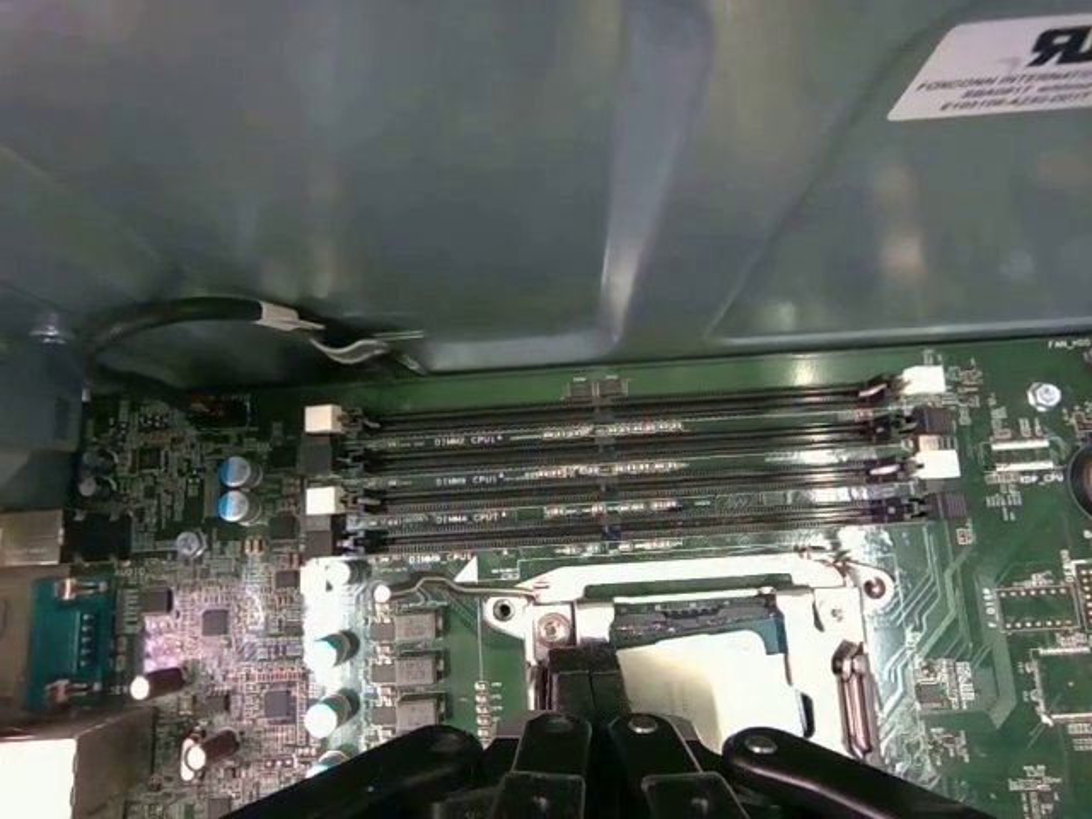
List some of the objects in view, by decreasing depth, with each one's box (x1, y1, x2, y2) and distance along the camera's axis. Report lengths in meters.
- silver cylindrical capacitor: [80, 447, 118, 474]; 0.179 m
- green circuit board: [70, 336, 1092, 819]; 0.177 m
- silver cylindrical capacitor: [77, 474, 116, 502]; 0.176 m
- black memory slot: [384, 502, 889, 543]; 0.174 m
- black memory slot: [380, 375, 892, 433]; 0.174 m
- silver cylindrical capacitor: [218, 456, 263, 490]; 0.173 m
- silver cylindrical capacitor: [218, 490, 263, 526]; 0.171 m
- silver cylindrical capacitor: [324, 560, 367, 589]; 0.168 m
- black memory slot: [374, 500, 925, 553]; 0.168 m
- silver cylindrical capacitor: [305, 747, 350, 778]; 0.166 m
- silver cylindrical capacitor: [130, 667, 188, 701]; 0.165 m
- silver cylindrical capacitor: [304, 631, 358, 672]; 0.164 m
- silver cylindrical capacitor: [183, 729, 241, 773]; 0.164 m
- silver cylindrical capacitor: [304, 689, 358, 739]; 0.161 m
- black cable: [77, 297, 276, 406]; 0.125 m

